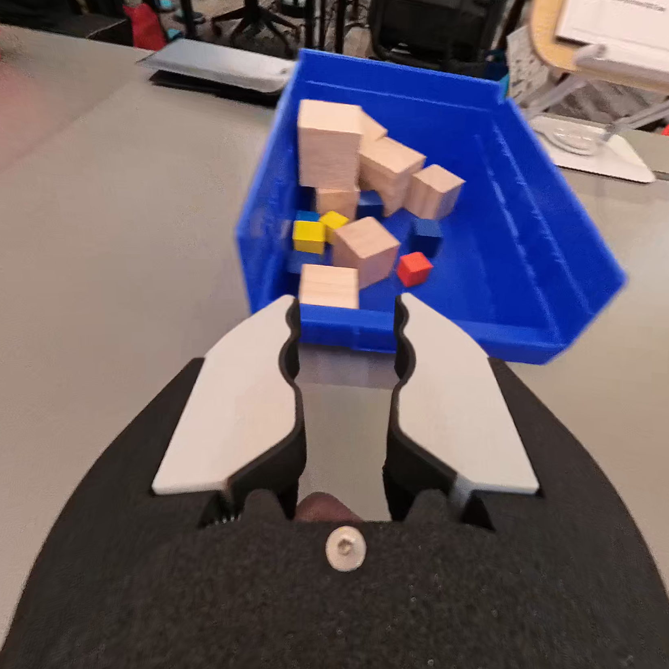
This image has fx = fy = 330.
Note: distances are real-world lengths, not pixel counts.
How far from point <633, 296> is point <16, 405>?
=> ~509 mm.
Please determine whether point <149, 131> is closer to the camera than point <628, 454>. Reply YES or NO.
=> NO.
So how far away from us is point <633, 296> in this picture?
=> ~310 mm.
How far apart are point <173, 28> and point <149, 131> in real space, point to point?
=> ~3056 mm.
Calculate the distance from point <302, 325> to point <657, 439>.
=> ~272 mm.
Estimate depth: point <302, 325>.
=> ~205 mm.
